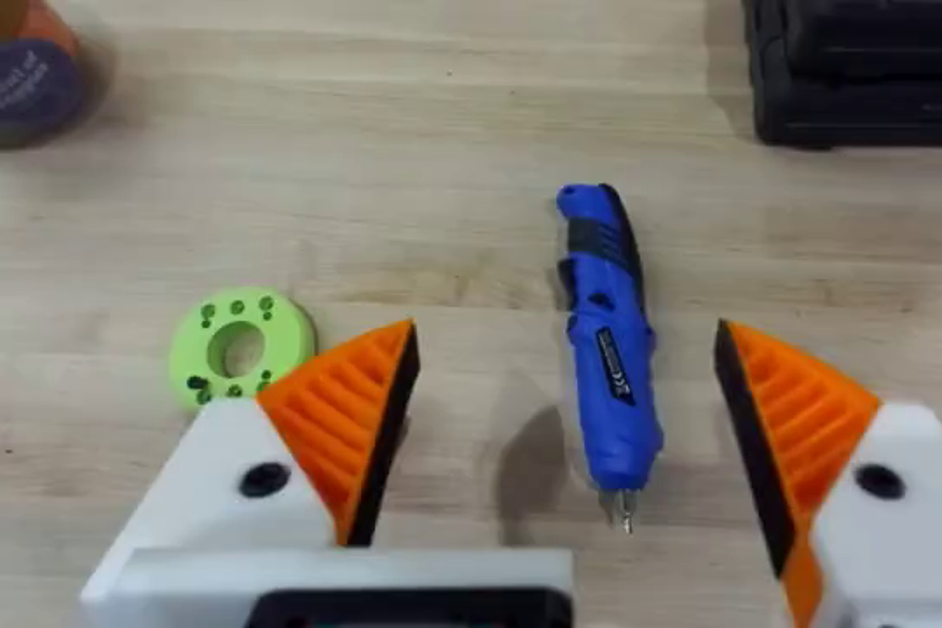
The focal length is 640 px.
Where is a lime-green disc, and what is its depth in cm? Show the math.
Pixel: (239, 307)
Edges: (172, 383), (295, 306)
Span in the image = sqrt((295 - 172)^2 + (383 - 306)^2) = 145 px
Real span ≈ 8.9 cm
Distance from the camera = focal length * real span / span in the image = 640 * 8.9 / 145 = 39.3 cm
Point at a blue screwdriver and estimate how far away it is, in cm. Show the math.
Pixel: (600, 267)
Edges: (590, 185), (634, 512)
Span in the image = sqrt((634 - 590)^2 + (512 - 185)^2) = 330 px
Real span ≈ 21.3 cm
Distance from the camera = focal length * real span / span in the image = 640 * 21.3 / 330 = 41.3 cm
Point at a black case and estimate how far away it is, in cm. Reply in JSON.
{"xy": [819, 112], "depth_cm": 43.8}
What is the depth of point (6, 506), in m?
0.402
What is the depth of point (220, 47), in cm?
51.2
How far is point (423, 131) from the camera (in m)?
0.487
